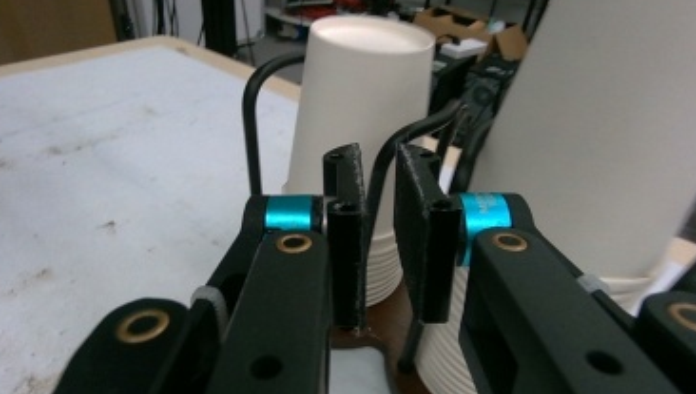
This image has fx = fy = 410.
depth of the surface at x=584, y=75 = 4.4 in.
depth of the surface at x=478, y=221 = 3.0 in.
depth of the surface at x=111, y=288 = 9.4 in.
